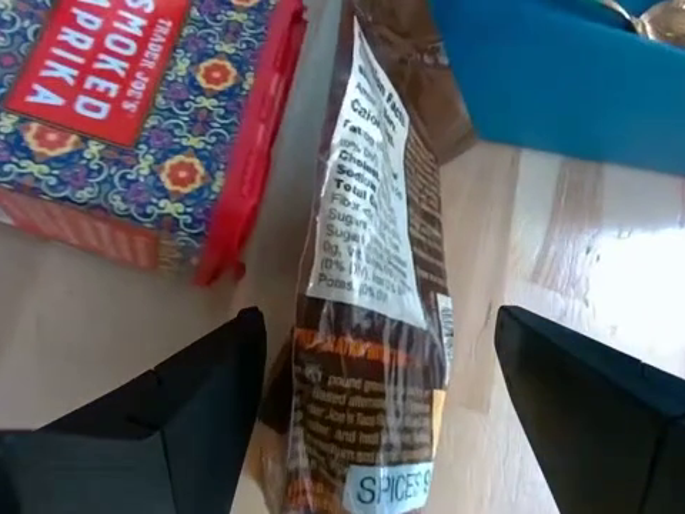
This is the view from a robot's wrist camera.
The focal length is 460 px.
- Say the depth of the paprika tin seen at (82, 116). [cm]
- 8.2cm
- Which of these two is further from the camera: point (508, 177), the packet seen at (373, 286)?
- point (508, 177)
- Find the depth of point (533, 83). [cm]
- 13.4cm
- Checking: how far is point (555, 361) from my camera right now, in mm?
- 87mm
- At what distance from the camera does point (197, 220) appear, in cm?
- 8.4cm
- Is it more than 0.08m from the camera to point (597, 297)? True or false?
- true
